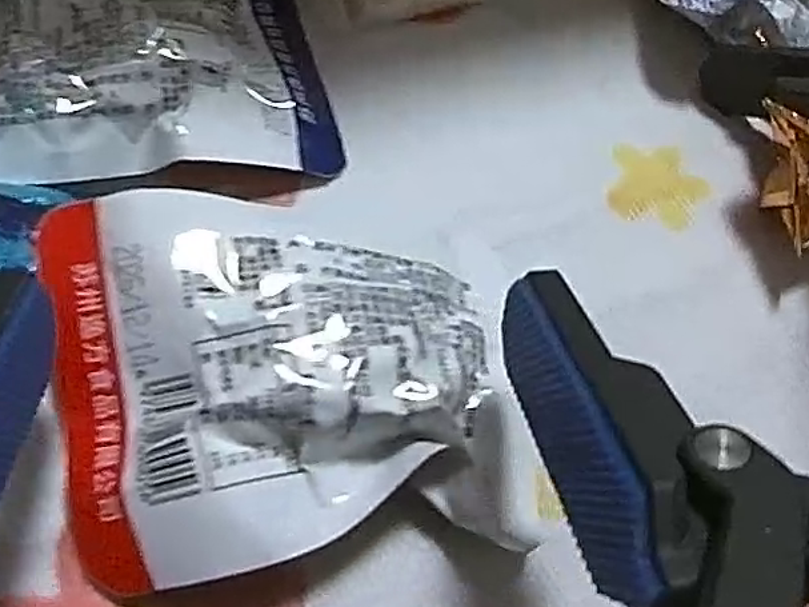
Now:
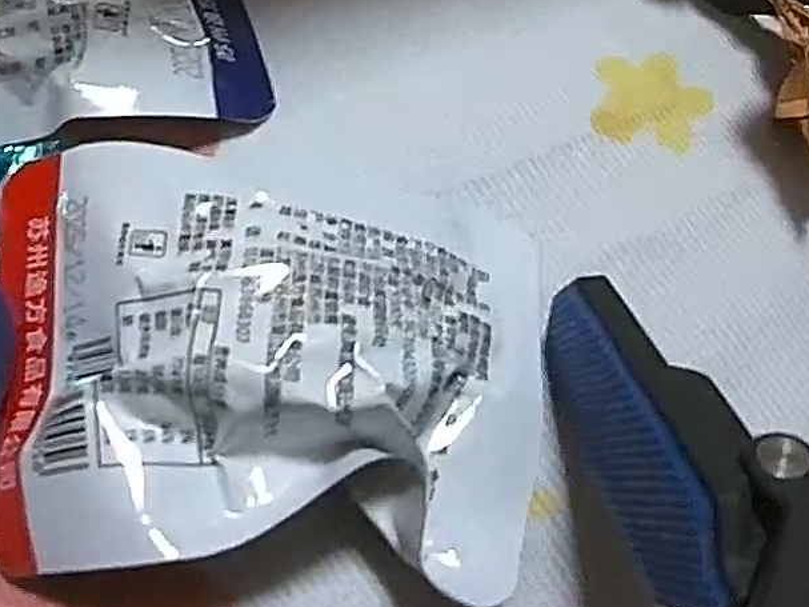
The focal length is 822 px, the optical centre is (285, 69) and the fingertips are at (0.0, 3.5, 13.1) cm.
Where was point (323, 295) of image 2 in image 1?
[373, 320]
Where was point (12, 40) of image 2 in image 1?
[126, 85]
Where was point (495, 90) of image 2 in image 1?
[528, 166]
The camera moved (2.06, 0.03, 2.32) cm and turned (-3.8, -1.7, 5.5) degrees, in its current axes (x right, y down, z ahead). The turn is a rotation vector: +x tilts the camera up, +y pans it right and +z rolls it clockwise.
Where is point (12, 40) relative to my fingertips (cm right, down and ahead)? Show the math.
Same point in image 1: (126, 85)
Lens distortion: small
With the camera's turn undone = (126, 85) rotated by (3.8, 1.7, -5.5) degrees = (151, 45)
Parallax in x = 151 - 12 = 139 px
Pixels from centre = 151 - 285 = -134 px
Depth = (focal length * move right - pixels from centre * move ahead) / parallax = (822 * 2.06 - (-134) * 2.32) / 139 = (1693.32 - (-310.88)) / 139 = 2004.2 / 139 = 14.4 cm
Right of the camera ≈ -5.0 cm
Down from the camera ≈ -0.5 cm
From the fingertips = (right, down, depth) - fingertips = (-5.0, -0.5, 14.4) - (0.0, 3.5, 13.1) = (-5.0, -4.0, 1.3) cm
Between the fingers? no
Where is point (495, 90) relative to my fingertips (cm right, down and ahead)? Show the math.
Same point in image 1: (528, 166)
Lens distortion: too large to triangulate
Estimated depth ≈ 14.8 cm
Right of the camera = (x - centre x) * depth / focal length = (495 - 285) * 14.8 / 822 = 3.8 cm
Down from the camera = (y - centre y) * depth / focal length = (90 - 69) * 14.8 / 822 = 0.4 cm
From the fingertips = (right, down, depth) - fingertips = (3.8, 0.4, 14.8) - (0.0, 3.5, 13.1) = (3.8, -3.1, 1.7) cm
Between the fingers? no
